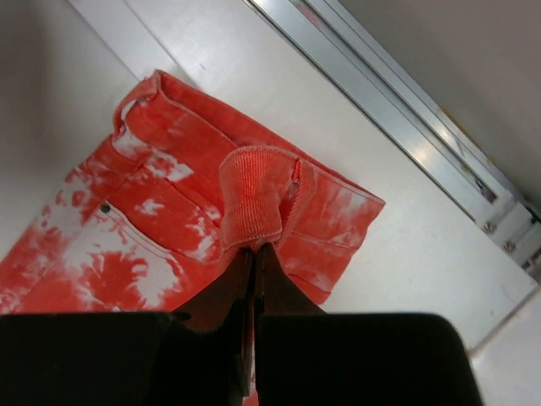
<question>Is point (392, 186) less than 14 cm from the camera?</question>
<answer>No.</answer>
<question>How far off is point (394, 205) from whoever took this picture? Report lengths in cm. Answer in a sentence.</question>
<answer>The depth is 30.0 cm.</answer>
<question>From where this photo was taken, how far away is point (279, 103)? Report lengths in cm. Tell me briefly.</question>
<answer>Approximately 27.7 cm.</answer>
<question>From the camera, how far is point (473, 384)? Report lengths in cm. Answer in a sentence.</question>
<answer>I'd say 3.0 cm.</answer>
